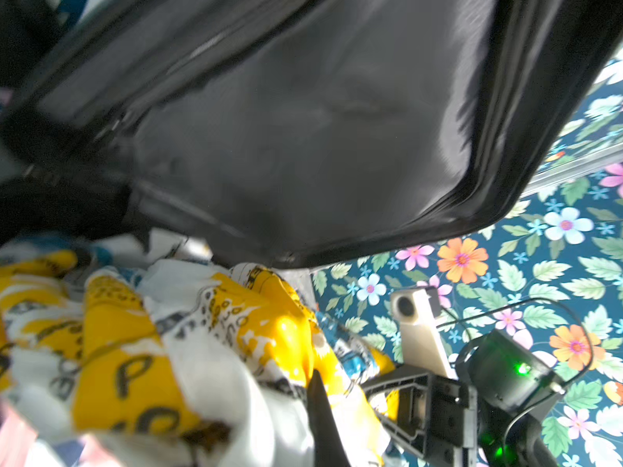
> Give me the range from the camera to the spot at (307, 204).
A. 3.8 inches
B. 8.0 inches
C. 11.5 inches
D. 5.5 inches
C
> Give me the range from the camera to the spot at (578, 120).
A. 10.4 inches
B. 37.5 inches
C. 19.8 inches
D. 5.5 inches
C
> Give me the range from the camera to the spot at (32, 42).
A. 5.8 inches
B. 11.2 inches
A
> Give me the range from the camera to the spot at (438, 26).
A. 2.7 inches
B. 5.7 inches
B
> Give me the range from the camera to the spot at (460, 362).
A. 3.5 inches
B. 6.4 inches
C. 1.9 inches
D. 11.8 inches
D
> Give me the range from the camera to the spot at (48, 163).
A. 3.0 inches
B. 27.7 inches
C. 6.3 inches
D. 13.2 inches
C
